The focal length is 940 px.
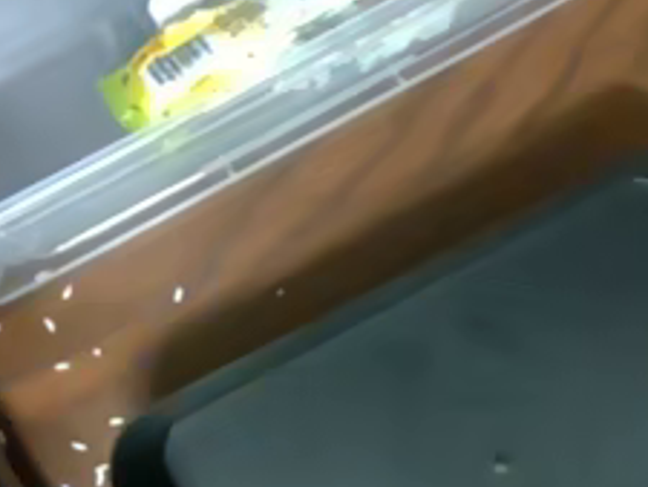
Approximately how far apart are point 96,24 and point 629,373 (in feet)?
0.911

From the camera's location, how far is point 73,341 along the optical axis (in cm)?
42.6

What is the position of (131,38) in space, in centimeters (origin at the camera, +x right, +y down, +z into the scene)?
(-8.0, -8.9, 43.2)

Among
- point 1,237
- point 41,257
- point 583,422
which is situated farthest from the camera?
point 41,257

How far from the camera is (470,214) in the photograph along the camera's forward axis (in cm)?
41.4

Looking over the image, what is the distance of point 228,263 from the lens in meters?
0.422

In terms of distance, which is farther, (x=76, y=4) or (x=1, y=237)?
(x=76, y=4)

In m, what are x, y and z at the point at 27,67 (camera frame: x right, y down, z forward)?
(-0.123, -0.075, 0.435)

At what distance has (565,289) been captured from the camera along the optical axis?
404mm

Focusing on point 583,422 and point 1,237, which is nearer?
point 1,237

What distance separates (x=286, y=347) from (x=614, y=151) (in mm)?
169

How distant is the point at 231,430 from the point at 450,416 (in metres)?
0.093

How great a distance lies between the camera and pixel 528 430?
401 millimetres

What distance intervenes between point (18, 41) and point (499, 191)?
0.708ft

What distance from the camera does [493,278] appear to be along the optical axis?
1.338 ft

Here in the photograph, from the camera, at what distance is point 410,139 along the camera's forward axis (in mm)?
418

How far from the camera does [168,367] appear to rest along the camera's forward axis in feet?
1.381

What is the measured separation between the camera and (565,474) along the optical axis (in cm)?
39.8

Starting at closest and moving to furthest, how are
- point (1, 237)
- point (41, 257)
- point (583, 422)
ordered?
1. point (1, 237)
2. point (583, 422)
3. point (41, 257)

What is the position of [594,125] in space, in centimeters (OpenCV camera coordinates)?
(12.3, -5.4, 41.2)

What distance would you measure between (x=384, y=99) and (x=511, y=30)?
66 mm

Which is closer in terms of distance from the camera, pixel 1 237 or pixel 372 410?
pixel 1 237

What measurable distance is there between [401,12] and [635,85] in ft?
0.444
